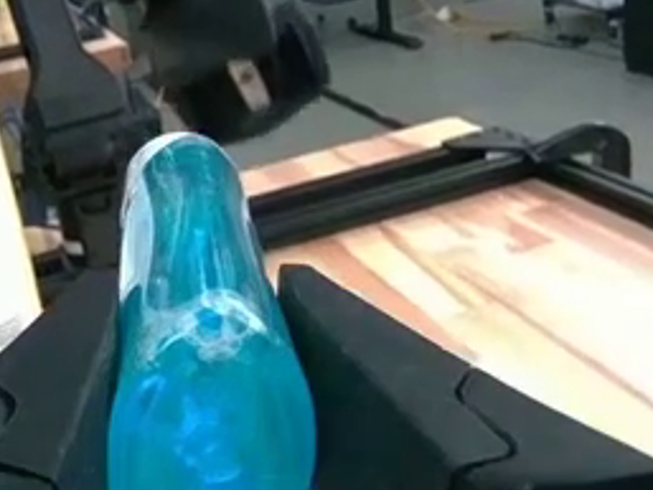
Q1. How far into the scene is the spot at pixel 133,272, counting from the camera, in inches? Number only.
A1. 3.9

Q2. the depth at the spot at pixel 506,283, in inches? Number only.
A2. 23.1

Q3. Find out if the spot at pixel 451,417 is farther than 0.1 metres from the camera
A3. nope

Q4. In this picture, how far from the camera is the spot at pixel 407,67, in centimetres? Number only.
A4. 428.2

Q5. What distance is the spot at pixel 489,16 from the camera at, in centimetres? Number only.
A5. 479.2

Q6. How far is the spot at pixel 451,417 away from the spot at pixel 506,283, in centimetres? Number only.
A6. 52.2

